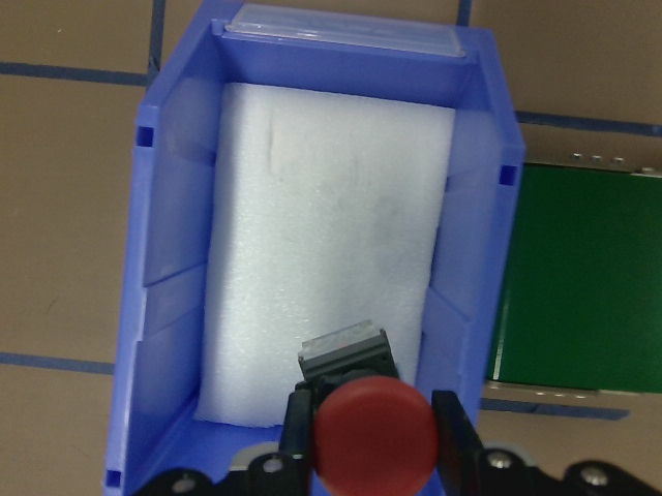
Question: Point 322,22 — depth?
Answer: around 330 mm

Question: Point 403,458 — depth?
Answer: around 146 mm

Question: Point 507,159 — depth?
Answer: around 250 mm

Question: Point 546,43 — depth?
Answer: around 397 mm

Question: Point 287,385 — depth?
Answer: around 363 mm

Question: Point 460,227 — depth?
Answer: around 302 mm

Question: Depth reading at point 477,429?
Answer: around 422 mm

